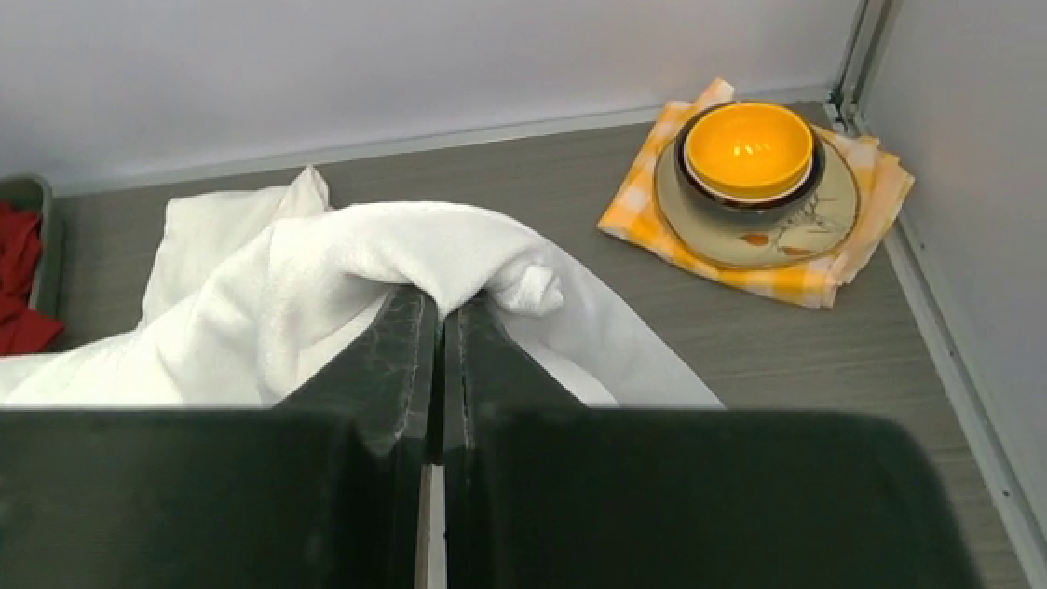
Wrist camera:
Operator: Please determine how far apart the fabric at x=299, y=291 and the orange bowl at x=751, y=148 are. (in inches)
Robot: Approximately 25.6 inches
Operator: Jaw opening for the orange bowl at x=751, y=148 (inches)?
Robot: Approximately 4.4 inches
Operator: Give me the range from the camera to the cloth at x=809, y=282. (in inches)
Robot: Approximately 26.2 inches
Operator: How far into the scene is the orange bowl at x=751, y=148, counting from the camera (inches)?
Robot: Approximately 27.8 inches
